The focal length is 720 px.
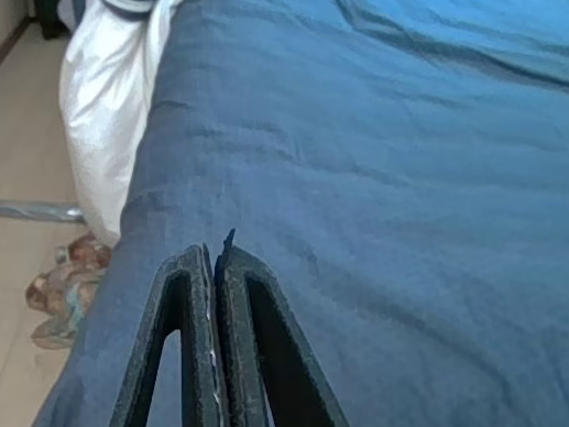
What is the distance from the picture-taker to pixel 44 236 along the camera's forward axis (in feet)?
3.910

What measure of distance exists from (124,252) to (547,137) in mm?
311

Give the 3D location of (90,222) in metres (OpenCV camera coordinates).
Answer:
(-0.271, 0.012, 0.984)

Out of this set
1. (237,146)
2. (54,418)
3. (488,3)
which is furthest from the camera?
(488,3)

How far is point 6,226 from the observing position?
122.0cm

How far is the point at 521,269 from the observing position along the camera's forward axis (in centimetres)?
41.8

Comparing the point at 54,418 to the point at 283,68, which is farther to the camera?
the point at 283,68

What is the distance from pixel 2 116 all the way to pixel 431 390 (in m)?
1.400

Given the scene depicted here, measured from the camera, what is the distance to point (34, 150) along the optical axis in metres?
1.440

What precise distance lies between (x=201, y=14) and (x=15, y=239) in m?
0.634

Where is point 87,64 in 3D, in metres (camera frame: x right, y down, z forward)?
(-0.247, -0.187, 0.895)

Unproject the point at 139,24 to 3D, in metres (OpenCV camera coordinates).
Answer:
(-0.177, -0.227, 0.879)

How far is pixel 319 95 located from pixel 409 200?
5.85 inches

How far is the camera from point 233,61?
2.048 feet

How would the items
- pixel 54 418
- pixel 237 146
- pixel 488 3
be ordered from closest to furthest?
1. pixel 54 418
2. pixel 237 146
3. pixel 488 3

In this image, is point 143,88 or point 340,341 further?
point 143,88

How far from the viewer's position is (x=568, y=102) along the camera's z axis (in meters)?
0.604

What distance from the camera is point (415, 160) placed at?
503 mm

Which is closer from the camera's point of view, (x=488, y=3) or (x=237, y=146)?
(x=237, y=146)

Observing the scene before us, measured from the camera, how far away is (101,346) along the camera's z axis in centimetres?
36.2

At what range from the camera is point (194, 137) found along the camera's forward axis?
518mm

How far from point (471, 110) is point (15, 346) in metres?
0.711

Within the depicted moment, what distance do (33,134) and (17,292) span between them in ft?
1.686
